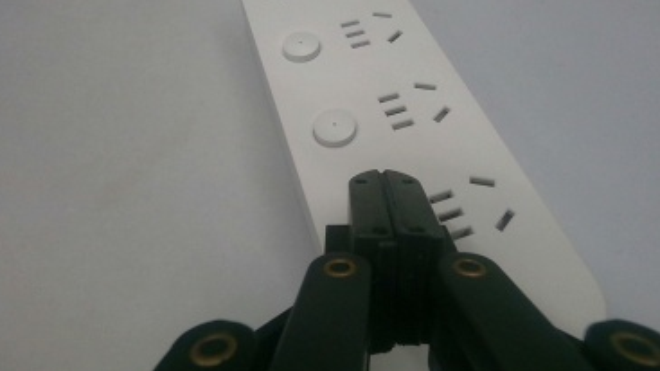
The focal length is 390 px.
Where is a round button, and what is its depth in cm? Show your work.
Pixel: (333, 123)
Edges: (313, 128), (356, 128)
Span in the image = 356 - 313 = 43 px
Physical span ≈ 1.4 cm
Depth = focal length · physical span / span in the image = 390 · 1.4 / 43 = 12.7 cm
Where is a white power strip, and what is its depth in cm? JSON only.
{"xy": [378, 110], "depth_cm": 13.4}
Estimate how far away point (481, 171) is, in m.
0.119
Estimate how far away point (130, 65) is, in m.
0.193
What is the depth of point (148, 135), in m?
0.171
